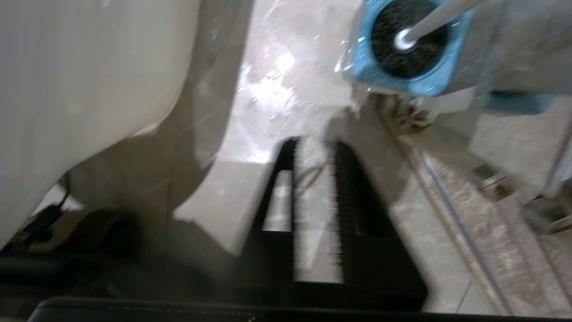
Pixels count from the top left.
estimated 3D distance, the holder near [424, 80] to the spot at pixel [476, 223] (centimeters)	33.6
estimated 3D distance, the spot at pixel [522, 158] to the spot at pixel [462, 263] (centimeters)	22.0
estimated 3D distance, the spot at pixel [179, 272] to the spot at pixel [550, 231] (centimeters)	56.0
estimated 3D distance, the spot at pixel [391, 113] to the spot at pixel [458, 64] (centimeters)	16.4
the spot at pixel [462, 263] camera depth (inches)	21.3
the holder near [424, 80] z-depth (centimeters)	30.1
